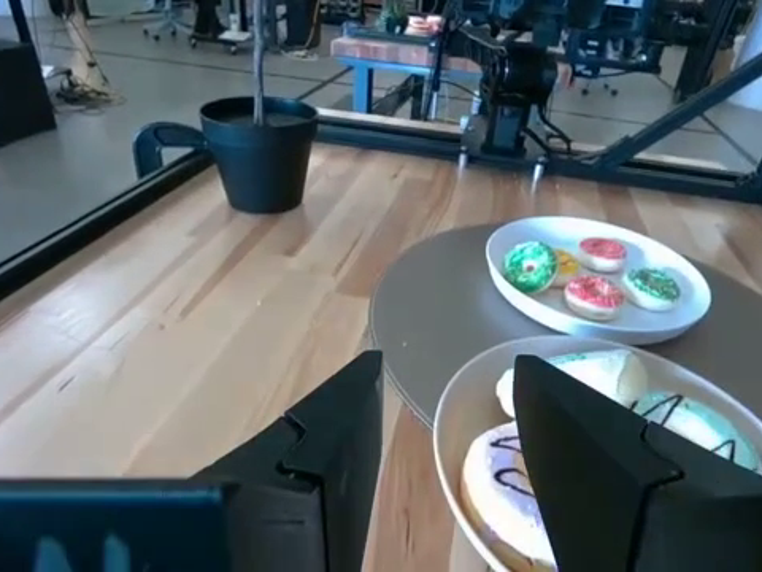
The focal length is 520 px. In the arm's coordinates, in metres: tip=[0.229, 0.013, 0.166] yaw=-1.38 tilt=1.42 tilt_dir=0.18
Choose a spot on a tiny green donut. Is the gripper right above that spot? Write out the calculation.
Tiny green donut: at (531, 261)
Spot straight below the gripper: below the picture
Error right in the picture ≈ 0.100 m
Error up in the picture ≈ 0.317 m
Picture right, in the arm's axes = (cos(yaw), sin(yaw)) = (cos(-1.38), sin(-1.38)) = (0.190, -0.982)
Picture up, in the arm's axes = (-sin(yaw), cos(yaw)) = (0.982, 0.190)
Move = error right × picture right + error up × picture up = 0.100 × (0.190, -0.982) + 0.317 × (0.982, 0.190) = (0.330, -0.038) m
New position = tip + move = (0.229, 0.013) + (0.330, -0.038) = (0.559, -0.025) m
Distance to move = √(0.330² + (-0.038)²) = 0.332 m
Lined up (within 0.02 m)? 0.332 ≥ 0.02, so no
